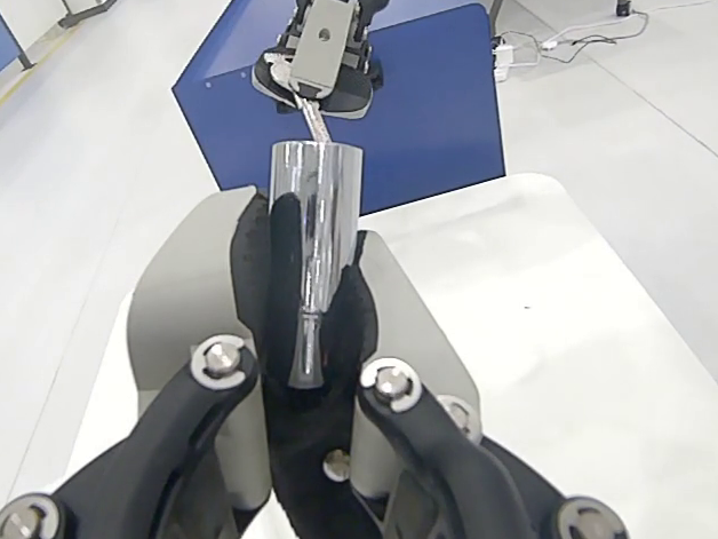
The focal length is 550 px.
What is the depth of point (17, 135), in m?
3.638
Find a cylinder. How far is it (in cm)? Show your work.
Location: (312, 180)
Opposite edges: (304, 386), (318, 143)
Apparent size = sqrt((318 - 304)**2 + (386 - 143)**2) = 243 px
Physical size ~ 5.0 cm
Depth = focal length * physical size / apparent size = 550 * 5.0 / 243 = 11.3 cm
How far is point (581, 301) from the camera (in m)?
0.526
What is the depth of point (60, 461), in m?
1.345
